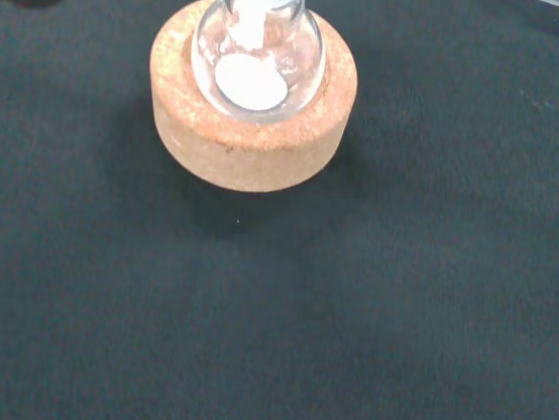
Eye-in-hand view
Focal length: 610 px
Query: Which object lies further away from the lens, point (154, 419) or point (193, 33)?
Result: point (193, 33)
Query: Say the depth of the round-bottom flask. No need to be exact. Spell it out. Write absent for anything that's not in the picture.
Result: nine inches
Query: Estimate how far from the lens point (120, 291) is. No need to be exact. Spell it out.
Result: eight inches
